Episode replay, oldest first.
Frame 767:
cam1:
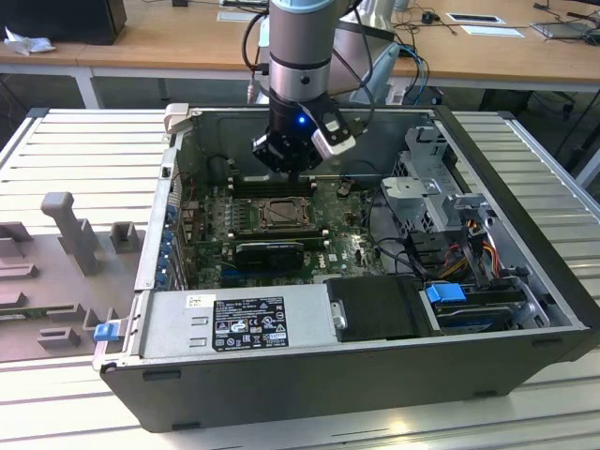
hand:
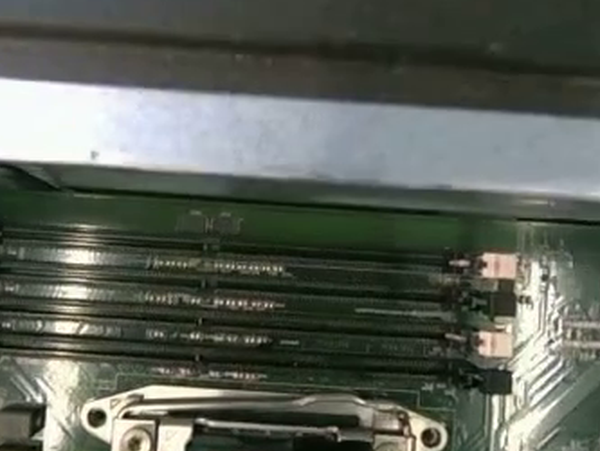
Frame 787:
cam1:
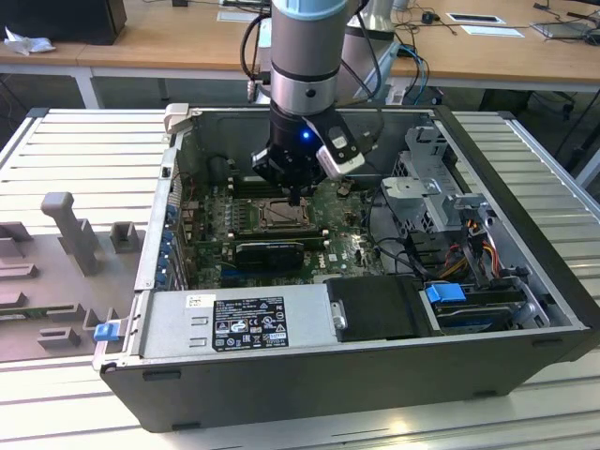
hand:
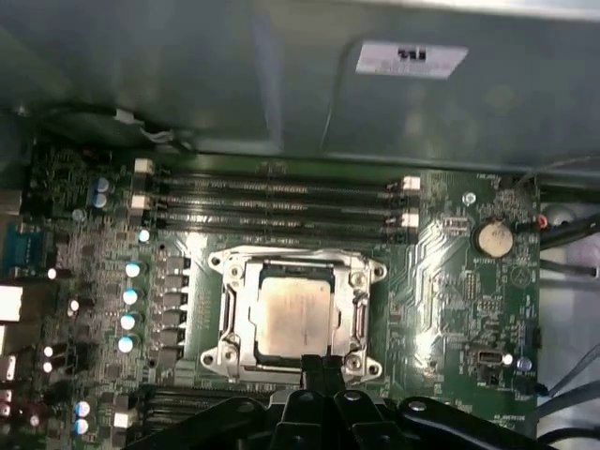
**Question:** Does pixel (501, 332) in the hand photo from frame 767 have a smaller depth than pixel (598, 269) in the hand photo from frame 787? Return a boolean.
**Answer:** true

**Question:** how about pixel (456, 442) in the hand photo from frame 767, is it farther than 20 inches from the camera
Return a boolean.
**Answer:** false

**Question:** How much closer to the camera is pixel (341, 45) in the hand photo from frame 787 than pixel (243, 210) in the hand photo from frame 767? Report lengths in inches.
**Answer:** 3.9

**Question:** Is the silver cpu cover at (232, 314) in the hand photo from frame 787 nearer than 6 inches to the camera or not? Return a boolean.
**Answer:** false

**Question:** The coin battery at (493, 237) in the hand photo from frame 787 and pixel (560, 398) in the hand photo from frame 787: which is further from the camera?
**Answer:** coin battery at (493, 237) in the hand photo from frame 787

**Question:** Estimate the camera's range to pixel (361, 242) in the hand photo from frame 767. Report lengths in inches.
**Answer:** 8.1

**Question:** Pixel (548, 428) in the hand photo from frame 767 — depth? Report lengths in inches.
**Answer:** 8.1

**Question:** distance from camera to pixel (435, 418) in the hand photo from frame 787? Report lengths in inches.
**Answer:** 4.0

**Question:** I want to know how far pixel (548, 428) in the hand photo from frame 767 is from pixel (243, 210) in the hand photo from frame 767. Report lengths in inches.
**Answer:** 4.2

